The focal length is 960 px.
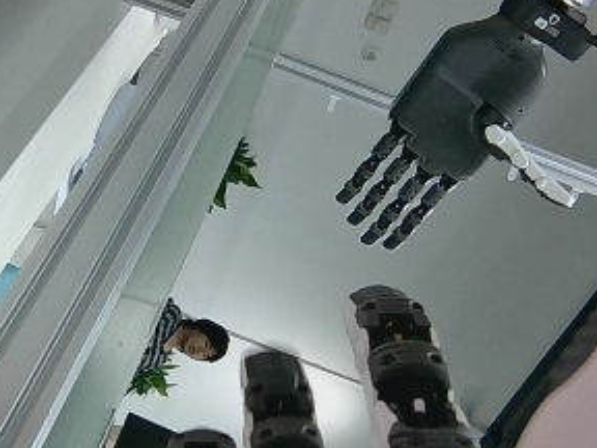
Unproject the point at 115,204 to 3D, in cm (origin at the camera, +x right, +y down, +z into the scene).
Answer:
(-9.8, -1.1, 51.0)

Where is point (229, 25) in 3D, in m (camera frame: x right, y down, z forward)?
(-0.050, -0.142, 0.689)

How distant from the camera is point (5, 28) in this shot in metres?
0.819

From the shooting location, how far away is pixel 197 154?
1.990 ft

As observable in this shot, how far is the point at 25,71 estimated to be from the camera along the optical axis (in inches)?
36.82

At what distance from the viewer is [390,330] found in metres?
0.227

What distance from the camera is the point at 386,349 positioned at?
0.707 feet

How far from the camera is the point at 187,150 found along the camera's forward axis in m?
0.577

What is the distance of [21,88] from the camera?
0.942 m

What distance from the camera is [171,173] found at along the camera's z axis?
0.553 metres

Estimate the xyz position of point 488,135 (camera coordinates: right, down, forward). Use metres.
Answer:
(0.153, -0.071, 0.798)

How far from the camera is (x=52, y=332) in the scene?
42.7cm
